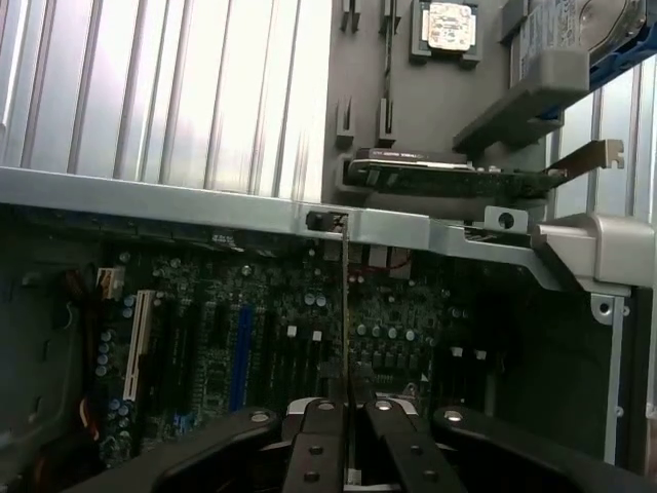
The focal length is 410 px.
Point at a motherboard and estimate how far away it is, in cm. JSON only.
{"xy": [213, 333], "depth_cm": 33.2}
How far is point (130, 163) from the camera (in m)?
0.354
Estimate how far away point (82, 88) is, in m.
0.356
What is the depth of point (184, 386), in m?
0.328
